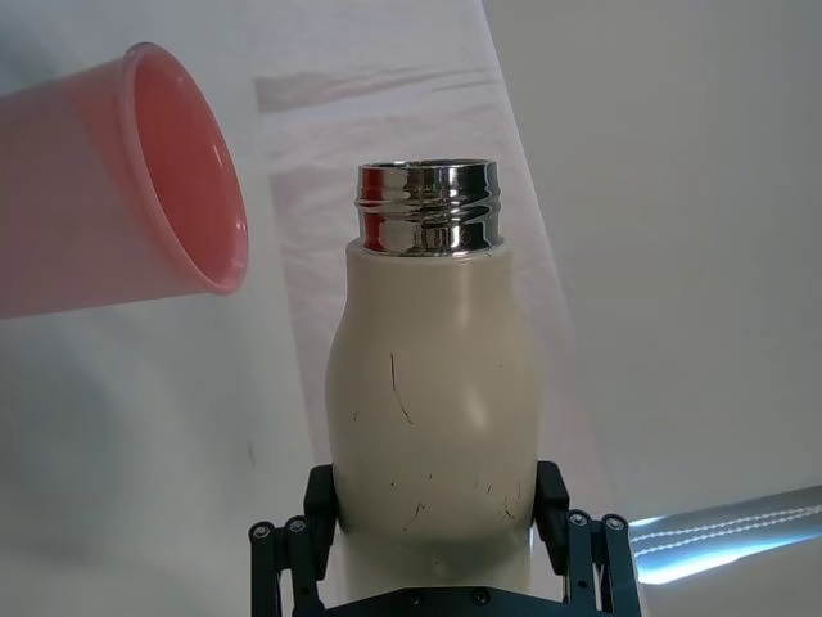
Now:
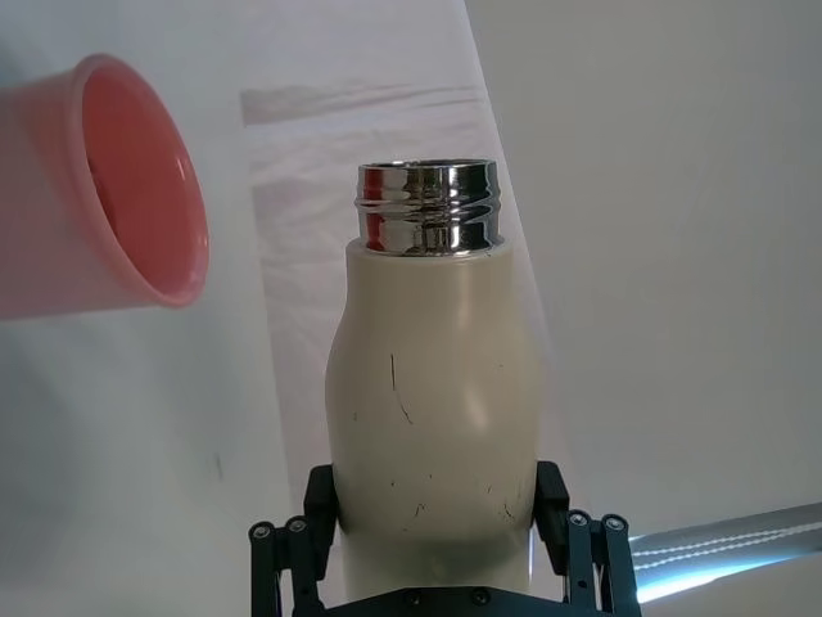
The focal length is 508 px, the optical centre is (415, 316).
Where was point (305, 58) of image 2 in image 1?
[317, 44]
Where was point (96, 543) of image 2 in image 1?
[144, 528]
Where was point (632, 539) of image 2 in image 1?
[653, 520]
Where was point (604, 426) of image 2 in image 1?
[625, 407]
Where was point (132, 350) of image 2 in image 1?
[166, 340]
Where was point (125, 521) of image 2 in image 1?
[168, 507]
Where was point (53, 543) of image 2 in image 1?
[105, 528]
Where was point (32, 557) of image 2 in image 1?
[88, 541]
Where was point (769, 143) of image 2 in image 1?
[794, 115]
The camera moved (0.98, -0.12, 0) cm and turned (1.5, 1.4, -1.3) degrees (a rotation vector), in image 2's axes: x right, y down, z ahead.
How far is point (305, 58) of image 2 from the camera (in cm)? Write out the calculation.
Same point in image 1: (317, 44)
Lens distortion: small
Without the rotation = (317, 44) rotated by (-1.5, -1.4, 1.3) degrees = (311, 57)
Parallax in x = 311 − 305 = 6 px, too small to triangulate
Depth ≈ 67.4 cm
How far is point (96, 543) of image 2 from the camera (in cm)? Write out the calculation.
Same point in image 1: (144, 528)
Lens distortion: small
Without the rotation = (144, 528) rotated by (-1.5, -1.4, 1.3) degrees = (120, 540)
Parallax in x = 120 − 96 = 24 px
Pixels from centre = 120 − 415 = -295 px
Depth = (focal length × move right − pixels from centre × move ahead) ÷ parallax = (508 × 0.98 − (-295) × 0) ÷ 24 = (497.84 − 0) ÷ 24 = 497.84 ÷ 24 = 20.7 cm
